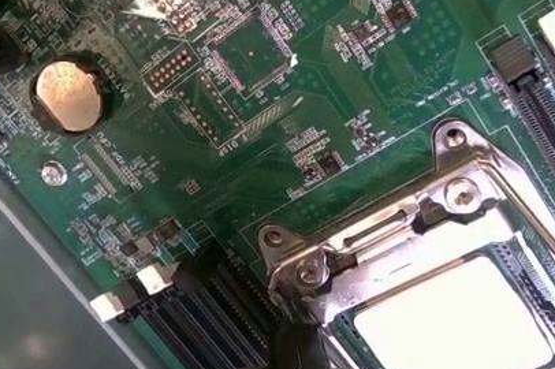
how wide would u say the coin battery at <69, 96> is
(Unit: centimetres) around 2.0 cm
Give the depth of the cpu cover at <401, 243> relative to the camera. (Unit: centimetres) around 14.0 cm
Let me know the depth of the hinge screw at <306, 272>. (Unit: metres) around 0.151 m
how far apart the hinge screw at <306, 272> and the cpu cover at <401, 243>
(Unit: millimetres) around 27 mm
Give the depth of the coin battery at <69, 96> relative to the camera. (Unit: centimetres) around 14.7 cm
